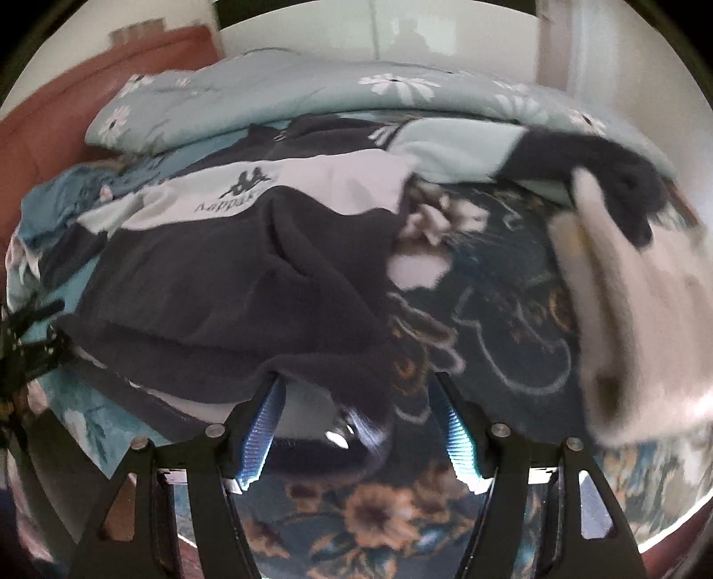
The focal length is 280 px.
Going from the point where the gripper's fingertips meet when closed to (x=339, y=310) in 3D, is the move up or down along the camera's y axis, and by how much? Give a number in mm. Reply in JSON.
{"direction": "up", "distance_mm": 34}

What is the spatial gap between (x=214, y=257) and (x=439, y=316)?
18.5cm

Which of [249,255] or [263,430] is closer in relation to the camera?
[263,430]

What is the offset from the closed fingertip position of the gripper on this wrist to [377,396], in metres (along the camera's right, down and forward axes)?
(0.010, 0.007, -0.003)

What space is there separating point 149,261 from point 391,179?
26.6 cm

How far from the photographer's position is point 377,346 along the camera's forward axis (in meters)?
0.15

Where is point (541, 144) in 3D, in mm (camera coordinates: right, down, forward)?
(177, -153, 181)

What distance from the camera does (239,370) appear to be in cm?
15.3

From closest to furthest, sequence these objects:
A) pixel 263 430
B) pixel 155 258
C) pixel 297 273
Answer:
pixel 263 430 → pixel 297 273 → pixel 155 258

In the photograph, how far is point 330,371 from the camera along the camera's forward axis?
128 mm

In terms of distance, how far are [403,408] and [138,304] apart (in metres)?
0.24

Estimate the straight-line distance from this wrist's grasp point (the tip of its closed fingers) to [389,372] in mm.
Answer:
32

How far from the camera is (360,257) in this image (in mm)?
186

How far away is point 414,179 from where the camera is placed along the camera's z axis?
0.26 meters

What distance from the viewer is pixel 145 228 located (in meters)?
0.28

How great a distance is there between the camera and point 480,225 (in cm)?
22.1

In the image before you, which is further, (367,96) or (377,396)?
(367,96)

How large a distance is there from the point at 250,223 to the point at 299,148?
0.20 meters

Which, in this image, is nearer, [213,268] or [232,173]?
[213,268]

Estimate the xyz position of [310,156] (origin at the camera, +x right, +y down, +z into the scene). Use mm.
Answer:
(-56, -188, 306)

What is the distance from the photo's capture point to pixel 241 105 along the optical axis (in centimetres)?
52.9

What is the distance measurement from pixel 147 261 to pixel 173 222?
0.251 feet

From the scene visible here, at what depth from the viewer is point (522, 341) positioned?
0.504ft

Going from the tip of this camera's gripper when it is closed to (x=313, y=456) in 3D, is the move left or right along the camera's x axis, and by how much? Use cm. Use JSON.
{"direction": "left", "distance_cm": 2.4}

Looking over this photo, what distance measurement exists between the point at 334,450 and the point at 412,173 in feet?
0.84

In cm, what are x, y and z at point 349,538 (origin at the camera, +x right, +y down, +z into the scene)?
(-0.3, 12.4, 10.7)

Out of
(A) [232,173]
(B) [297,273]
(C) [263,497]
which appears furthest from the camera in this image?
(A) [232,173]
